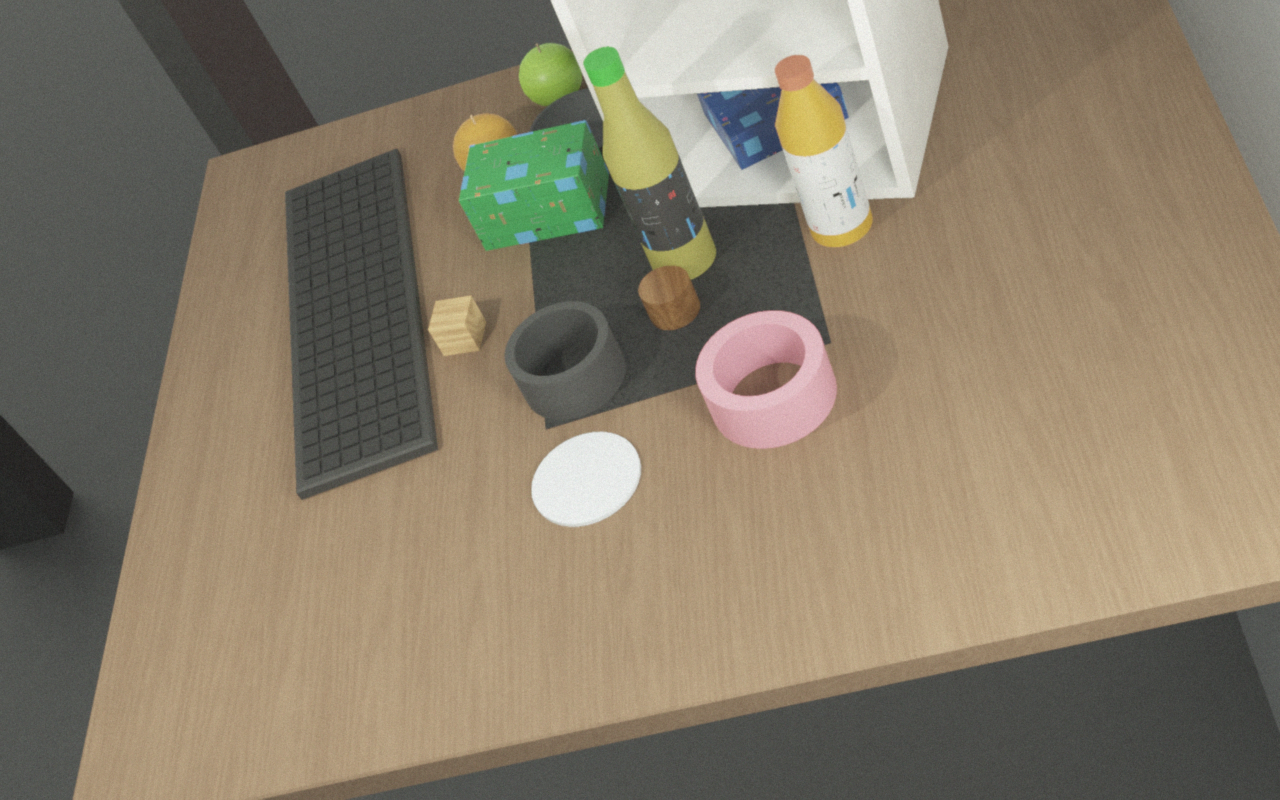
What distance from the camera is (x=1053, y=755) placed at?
2.045 meters

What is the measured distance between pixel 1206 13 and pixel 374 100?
8.091 ft

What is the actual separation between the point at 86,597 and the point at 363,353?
5.058 ft

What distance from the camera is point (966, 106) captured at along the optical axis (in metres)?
1.464

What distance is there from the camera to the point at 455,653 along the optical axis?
4.075 feet

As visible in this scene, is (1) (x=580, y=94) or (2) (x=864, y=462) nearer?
(2) (x=864, y=462)

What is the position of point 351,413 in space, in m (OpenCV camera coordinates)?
(-0.258, 0.012, 1.433)

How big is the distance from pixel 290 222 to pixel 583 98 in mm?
329

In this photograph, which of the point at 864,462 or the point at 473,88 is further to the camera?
the point at 473,88

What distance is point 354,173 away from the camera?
167.1cm

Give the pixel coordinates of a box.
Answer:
[535,186]

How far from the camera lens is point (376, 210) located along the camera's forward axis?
1.618 m

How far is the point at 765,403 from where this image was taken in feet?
4.072

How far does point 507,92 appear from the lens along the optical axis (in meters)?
1.709

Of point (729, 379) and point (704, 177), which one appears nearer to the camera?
point (729, 379)

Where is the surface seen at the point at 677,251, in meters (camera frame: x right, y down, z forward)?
(0.033, -0.130, 1.404)

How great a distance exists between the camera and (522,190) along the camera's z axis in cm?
148.3

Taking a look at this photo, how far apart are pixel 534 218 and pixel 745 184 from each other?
0.202 meters
